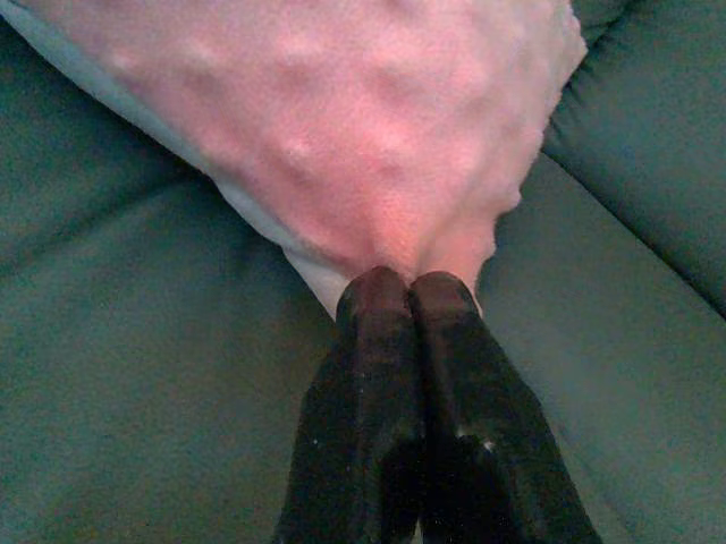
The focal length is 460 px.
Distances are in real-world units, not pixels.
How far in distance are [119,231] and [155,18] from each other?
5.4 centimetres

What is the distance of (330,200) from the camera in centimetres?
11.2

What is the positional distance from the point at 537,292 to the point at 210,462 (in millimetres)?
208

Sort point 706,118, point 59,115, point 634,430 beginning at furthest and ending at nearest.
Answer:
point 706,118 → point 634,430 → point 59,115

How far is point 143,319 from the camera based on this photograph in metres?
0.119

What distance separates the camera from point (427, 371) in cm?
6.7

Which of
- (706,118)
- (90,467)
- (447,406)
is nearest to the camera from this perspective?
(447,406)

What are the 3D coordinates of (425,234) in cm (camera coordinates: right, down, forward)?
(1.5, -0.8, 10.7)

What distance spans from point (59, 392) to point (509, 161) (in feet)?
0.415

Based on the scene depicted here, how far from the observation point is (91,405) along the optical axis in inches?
4.07

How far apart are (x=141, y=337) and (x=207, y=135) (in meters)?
0.055

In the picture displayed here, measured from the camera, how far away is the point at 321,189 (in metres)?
0.112

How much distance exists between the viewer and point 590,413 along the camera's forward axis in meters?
0.235

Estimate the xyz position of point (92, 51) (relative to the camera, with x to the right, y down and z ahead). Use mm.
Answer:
(-71, -56, 120)

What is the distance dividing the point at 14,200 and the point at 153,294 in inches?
1.49

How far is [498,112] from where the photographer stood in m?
0.122

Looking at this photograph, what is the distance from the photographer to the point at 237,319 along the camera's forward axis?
0.131m

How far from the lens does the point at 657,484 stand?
231 millimetres

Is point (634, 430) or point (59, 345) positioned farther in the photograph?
point (634, 430)

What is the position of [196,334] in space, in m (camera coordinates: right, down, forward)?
(-0.045, 0.019, 0.125)

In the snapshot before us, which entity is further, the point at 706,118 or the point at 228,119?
the point at 706,118

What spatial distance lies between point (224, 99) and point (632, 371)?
26.9 centimetres
